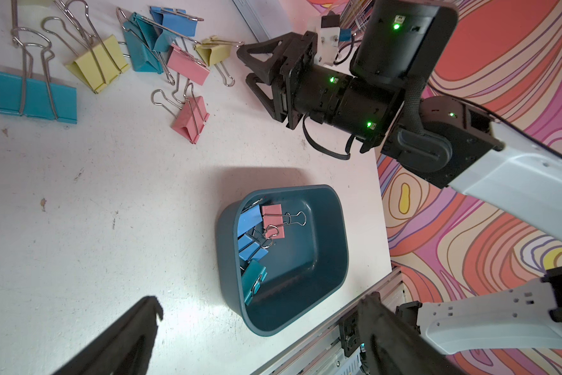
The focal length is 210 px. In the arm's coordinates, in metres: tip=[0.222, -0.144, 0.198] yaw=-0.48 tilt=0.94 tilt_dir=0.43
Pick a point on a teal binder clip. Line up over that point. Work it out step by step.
Teal binder clip: at (29, 97)
Where the gripper would land: (145, 268)
Error right in the image ≈ -0.111 m
Error up in the image ≈ 0.140 m
Image right, in the arm's axes = (cos(yaw), sin(yaw)) = (cos(-0.48), sin(-0.48)) = (0.887, -0.462)
Image up, in the arm's axes = (-sin(yaw), cos(yaw)) = (0.462, 0.887)
Move = error right × image right + error up × image up = -0.111 × (0.887, -0.462) + 0.140 × (0.462, 0.887) = (-0.034, 0.175) m
New position = tip + move = (0.222, -0.144) + (-0.034, 0.175) = (0.188, 0.031) m
Length of the move = √((-0.034)² + 0.175²) = 0.178 m
Lined up before the move (within 0.02 m)? 0.178 ≥ 0.02, so no
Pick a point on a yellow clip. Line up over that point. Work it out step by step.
Yellow clip: at (214, 52)
Where the gripper would land: (145, 268)
Error right in the image ≈ 0.055 m
Error up in the image ≈ 0.276 m
Image right, in the arm's axes = (cos(yaw), sin(yaw)) = (cos(-0.48), sin(-0.48)) = (0.887, -0.462)
Image up, in the arm's axes = (-sin(yaw), cos(yaw)) = (0.462, 0.887)
Move = error right × image right + error up × image up = 0.055 × (0.887, -0.462) + 0.276 × (0.462, 0.887) = (0.176, 0.219) m
New position = tip + move = (0.222, -0.144) + (0.176, 0.219) = (0.398, 0.075) m
Length of the move = √(0.176² + 0.219²) = 0.281 m
Lined up before the move (within 0.02 m)? 0.281 ≥ 0.02, so no
